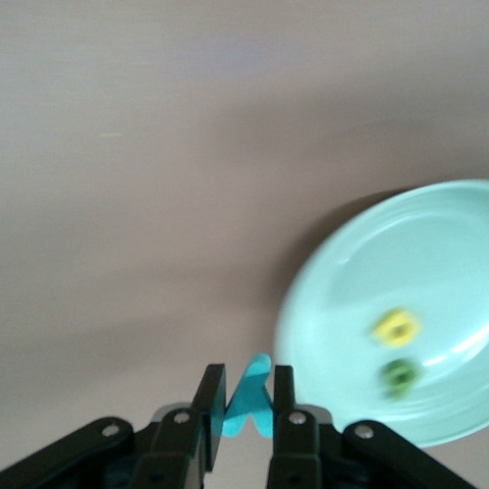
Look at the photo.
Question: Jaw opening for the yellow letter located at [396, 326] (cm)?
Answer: About 2.8 centimeters

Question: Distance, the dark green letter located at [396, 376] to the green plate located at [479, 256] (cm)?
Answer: About 10.4 centimeters

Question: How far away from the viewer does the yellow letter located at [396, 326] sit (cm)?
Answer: About 27.0 centimeters

